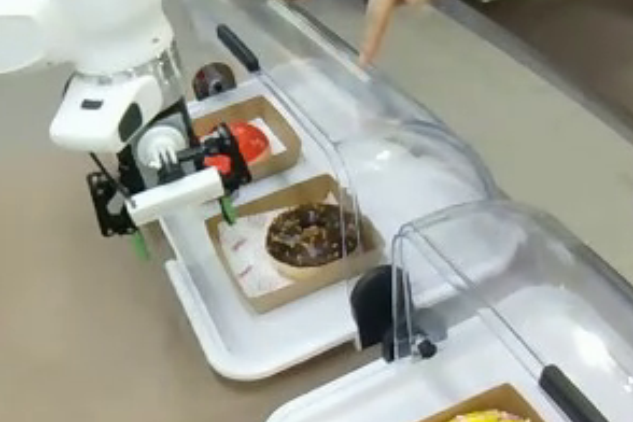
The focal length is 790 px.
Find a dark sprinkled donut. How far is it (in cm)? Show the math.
Location: (313, 233)
Opposite edges: (267, 239), (357, 229)
Span in pixels = √((357 − 267)² + (239 − 229)²) = 91 px
Actual span ≈ 8.8 cm
Distance from the camera = focal length × actual span / span in pixels = 790 × 8.8 / 91 = 76.4 cm
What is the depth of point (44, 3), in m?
0.57
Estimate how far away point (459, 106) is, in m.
2.32
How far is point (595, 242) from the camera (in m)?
1.79
